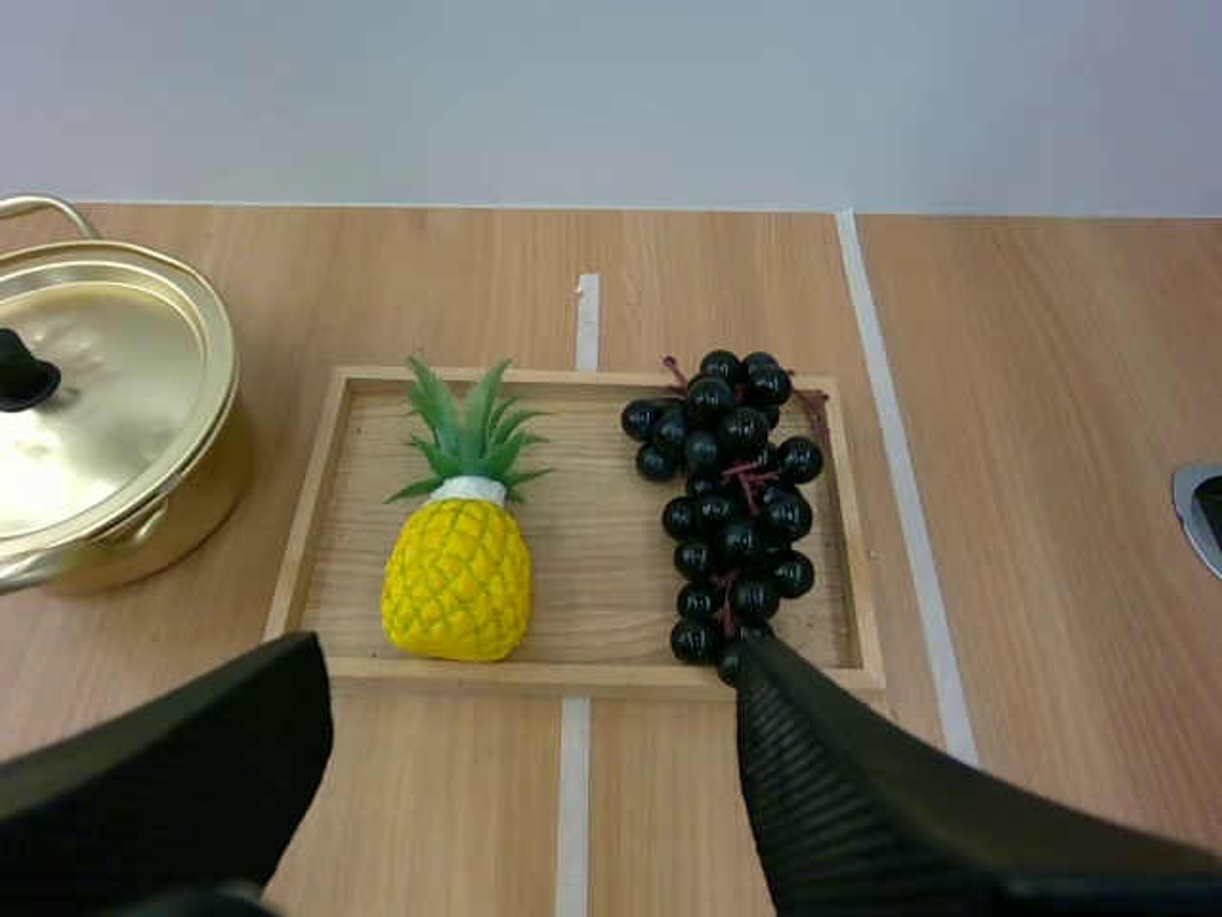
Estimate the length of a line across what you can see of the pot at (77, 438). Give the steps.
Physical span ≈ 16.2 cm
Edges: (126, 243), (126, 583)
Span in the image = 583 - 243 = 340 px
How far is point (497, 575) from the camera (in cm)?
28.9
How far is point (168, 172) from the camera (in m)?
0.46
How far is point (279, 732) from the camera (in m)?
0.10
